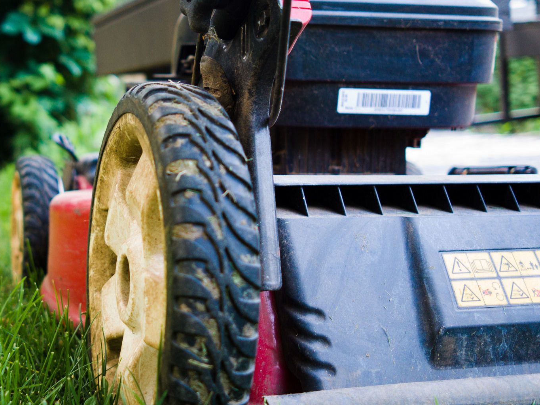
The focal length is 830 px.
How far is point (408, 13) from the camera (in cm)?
86.7
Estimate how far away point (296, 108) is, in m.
0.882
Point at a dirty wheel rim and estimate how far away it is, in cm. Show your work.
Pixel: (17, 228)
Endpoints: (16, 171), (18, 280)
Size in the image = sqrt((18 - 16)**2 + (280 - 171)**2) = 109 px
Physical size ~ 16.4 cm
Depth = focal length * physical size / size in the image = 830 * 16.4 / 109 = 124.9 cm
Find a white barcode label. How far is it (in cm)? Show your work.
Pixel: (384, 101)
Endpoints: (338, 100), (430, 102)
Size in the image = sqrt((430 - 338)**2 + (102 - 100)**2) = 92 px
Physical size ~ 9.9 cm
Depth = focal length * physical size / size in the image = 830 * 9.9 / 92 = 89.3 cm
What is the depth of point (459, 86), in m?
0.918
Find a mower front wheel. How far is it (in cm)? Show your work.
Pixel: (31, 214)
Endpoints: (21, 279), (37, 156)
Size in the image = sqrt((37 - 21)**2 + (279 - 156)**2) = 124 px
Physical size ~ 17.2 cm
Depth = focal length * physical size / size in the image = 830 * 17.2 / 124 = 115.1 cm
